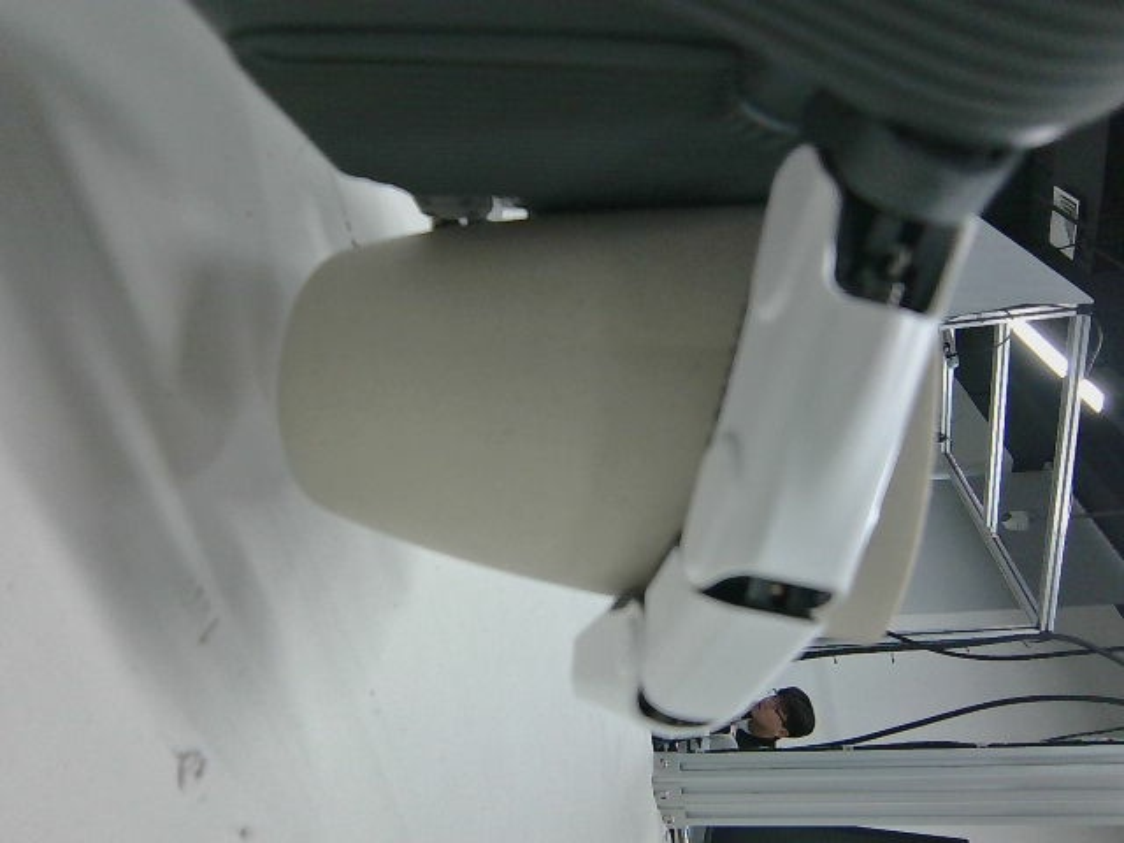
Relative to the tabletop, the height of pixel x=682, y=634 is 9.0 cm.
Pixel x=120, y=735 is 0.0 cm above the tabletop.
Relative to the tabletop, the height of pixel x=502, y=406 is 6.6 cm.
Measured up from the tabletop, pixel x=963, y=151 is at 11.7 cm.
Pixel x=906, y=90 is 11.2 cm above the tabletop.
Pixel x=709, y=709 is 9.2 cm above the tabletop.
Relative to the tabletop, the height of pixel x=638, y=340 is 8.7 cm.
